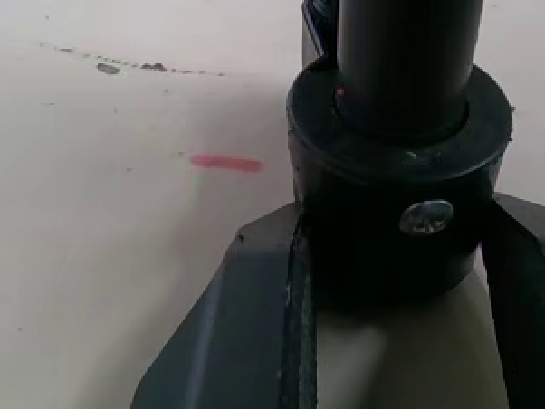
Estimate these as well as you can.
The camera is separated from point (100,259) by 109 mm.
The camera is separated from point (207,319) by 71 mm.
Measured from the camera, the closer of point (507,219) and point (238,192) is point (507,219).
The straight-line distance between point (100,259) and point (507,219) is 59 mm.
Relative to the camera, point (353,73) sits at a depth of 79 mm.
